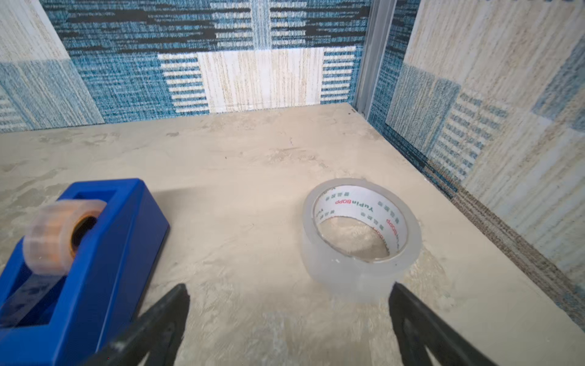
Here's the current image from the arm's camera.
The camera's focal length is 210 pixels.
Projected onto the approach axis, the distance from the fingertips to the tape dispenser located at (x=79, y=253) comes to 34 mm.
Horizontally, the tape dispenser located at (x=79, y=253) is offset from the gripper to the left.
